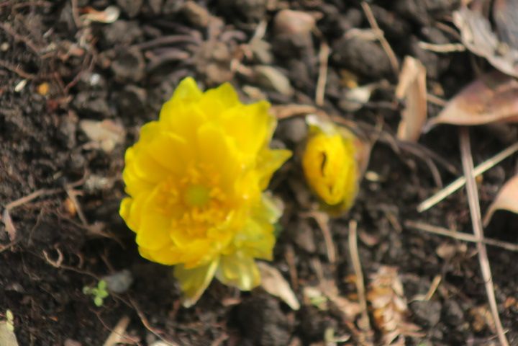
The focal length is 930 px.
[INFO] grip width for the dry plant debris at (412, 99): 0.6 centimetres
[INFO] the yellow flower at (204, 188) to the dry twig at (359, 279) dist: 3.4 centimetres
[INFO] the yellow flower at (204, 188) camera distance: 16.4 centimetres
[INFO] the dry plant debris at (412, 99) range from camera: 17.7 centimetres
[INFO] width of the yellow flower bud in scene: 1.0 centimetres
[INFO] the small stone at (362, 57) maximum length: 1.2 centimetres
